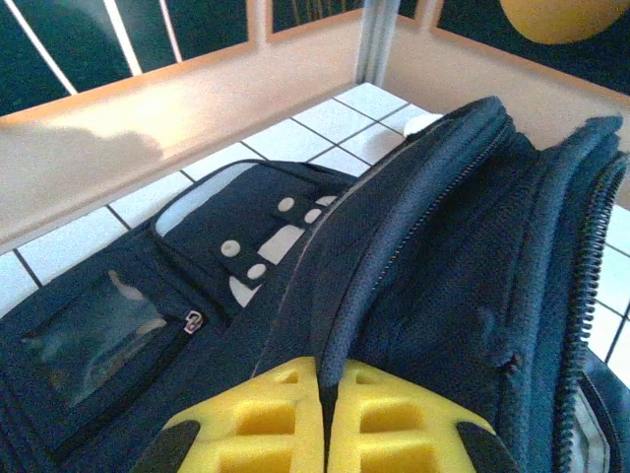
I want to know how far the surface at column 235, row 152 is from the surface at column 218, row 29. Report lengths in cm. 15.3
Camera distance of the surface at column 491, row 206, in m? 0.092
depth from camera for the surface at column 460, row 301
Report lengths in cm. 8.7
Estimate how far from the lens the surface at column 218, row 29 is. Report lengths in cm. 48.3
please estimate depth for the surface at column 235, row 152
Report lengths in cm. 53.9
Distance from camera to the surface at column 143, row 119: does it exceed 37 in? No
